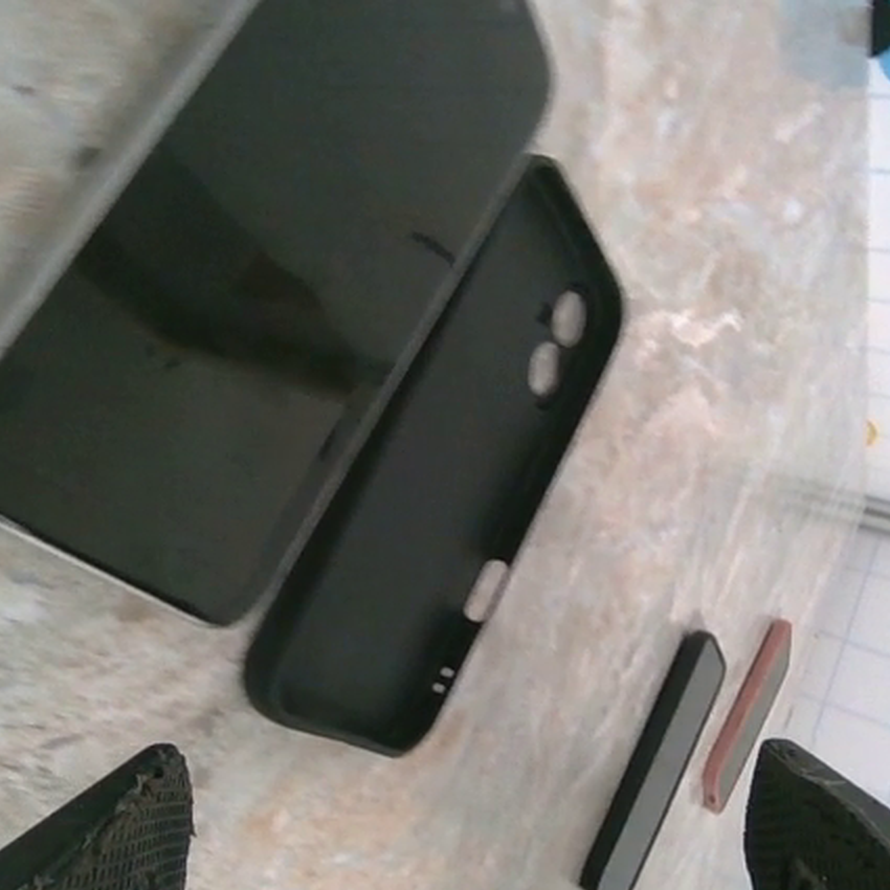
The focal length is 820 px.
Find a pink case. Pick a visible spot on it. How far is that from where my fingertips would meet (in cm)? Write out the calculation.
Where the fingertips would meet: pixel (469, 789), depth ≈ 9.6 cm
Pink case: pixel (744, 713), depth ≈ 59.7 cm
Forward = object depth − fingertip depth = 59.7 − 9.6 = 50.1 cm
Right of the fingertips ≈ 20.8 cm
Down from the fingertips ≈ 11.8 cm
Straight-line distance = √(forward² + right² + down²) = √(50.1² + 20.8² + 11.8²) = 55.5 cm
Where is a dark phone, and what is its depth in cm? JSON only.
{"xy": [654, 763], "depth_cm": 41.9}
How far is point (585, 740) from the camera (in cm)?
36.0
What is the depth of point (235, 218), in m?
0.131
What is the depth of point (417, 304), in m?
0.173
